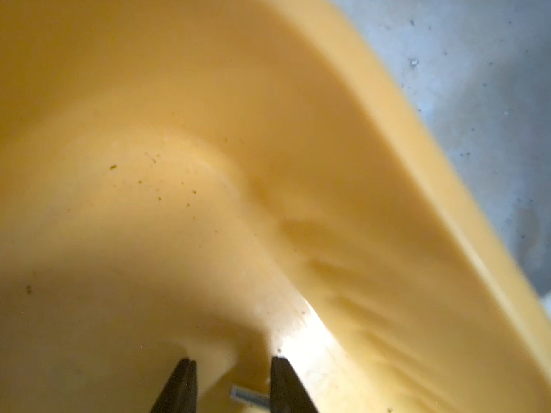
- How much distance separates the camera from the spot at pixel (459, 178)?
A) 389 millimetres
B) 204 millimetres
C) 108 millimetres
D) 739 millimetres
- C)
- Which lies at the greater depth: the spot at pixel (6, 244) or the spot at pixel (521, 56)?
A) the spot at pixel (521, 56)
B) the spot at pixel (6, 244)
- A)
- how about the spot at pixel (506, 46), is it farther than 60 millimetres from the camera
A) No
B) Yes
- B)
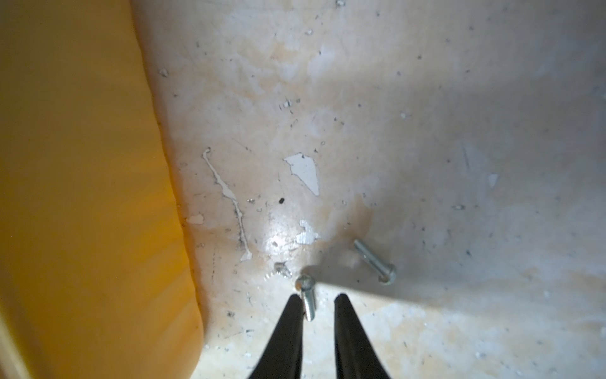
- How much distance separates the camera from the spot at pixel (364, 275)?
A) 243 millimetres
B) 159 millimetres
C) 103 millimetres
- C)
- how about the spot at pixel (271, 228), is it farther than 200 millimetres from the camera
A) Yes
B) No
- B)
